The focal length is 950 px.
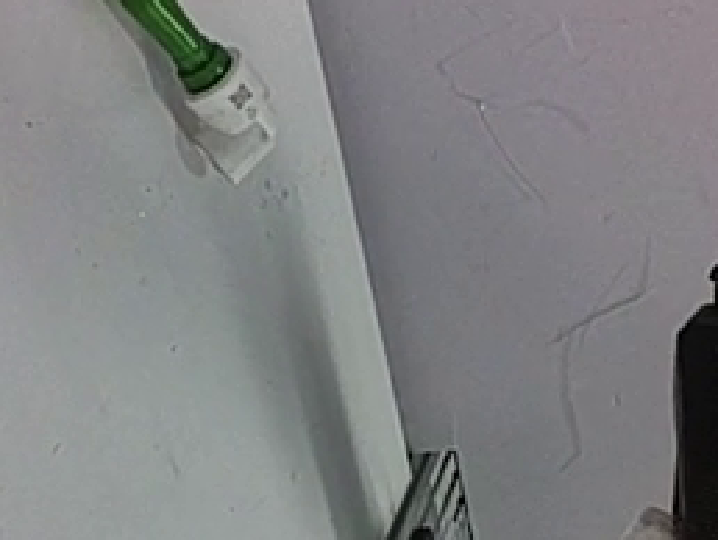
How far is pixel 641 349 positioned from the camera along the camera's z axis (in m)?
0.768

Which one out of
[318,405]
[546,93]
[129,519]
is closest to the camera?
[129,519]

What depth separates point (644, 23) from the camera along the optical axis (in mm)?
688

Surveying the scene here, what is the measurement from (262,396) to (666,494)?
436 millimetres

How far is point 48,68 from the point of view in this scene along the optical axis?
387mm

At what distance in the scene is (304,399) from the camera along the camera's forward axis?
0.608 metres

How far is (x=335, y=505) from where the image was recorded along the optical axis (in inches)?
25.00

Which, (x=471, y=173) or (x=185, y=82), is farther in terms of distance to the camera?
(x=471, y=173)

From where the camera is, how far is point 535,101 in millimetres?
727

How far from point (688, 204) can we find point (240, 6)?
0.378m

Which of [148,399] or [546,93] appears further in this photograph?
[546,93]

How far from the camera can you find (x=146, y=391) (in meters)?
0.429

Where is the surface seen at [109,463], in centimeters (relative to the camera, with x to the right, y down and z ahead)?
(-10.7, 8.2, 39.1)

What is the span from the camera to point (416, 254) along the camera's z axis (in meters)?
0.789

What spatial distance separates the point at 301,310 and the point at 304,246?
0.150 feet

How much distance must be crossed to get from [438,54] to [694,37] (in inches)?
7.85

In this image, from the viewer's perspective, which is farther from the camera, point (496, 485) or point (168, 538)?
point (496, 485)

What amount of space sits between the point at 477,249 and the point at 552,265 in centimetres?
6.3

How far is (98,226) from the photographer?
1.348 ft

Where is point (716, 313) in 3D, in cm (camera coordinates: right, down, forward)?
(8.5, 0.9, 21.5)

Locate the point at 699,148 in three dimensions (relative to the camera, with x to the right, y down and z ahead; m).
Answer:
(0.265, -0.098, 0.706)

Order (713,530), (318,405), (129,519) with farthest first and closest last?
(318,405) > (129,519) > (713,530)

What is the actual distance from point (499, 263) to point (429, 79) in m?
0.160
